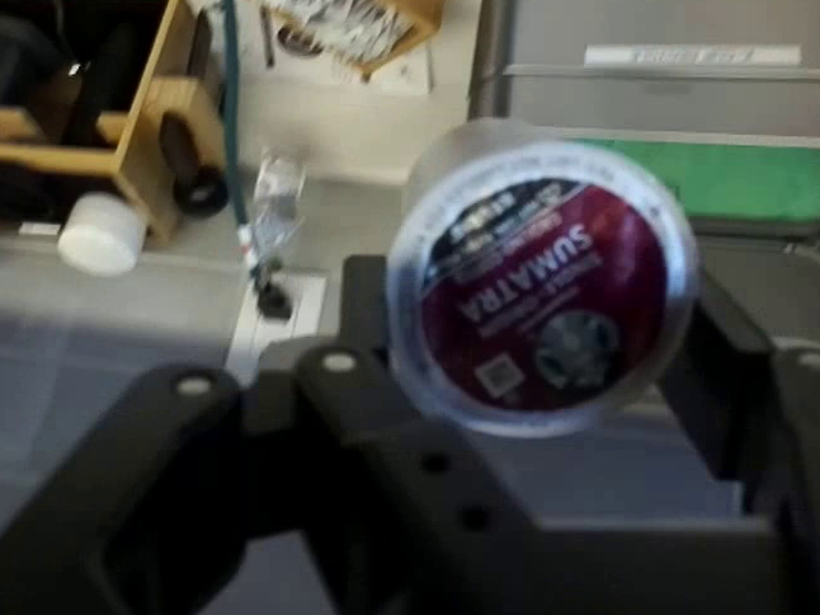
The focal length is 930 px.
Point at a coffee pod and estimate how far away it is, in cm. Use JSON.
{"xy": [543, 299], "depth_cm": 14.2}
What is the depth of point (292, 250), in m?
0.90
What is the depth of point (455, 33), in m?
0.80
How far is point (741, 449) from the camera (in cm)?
13.3
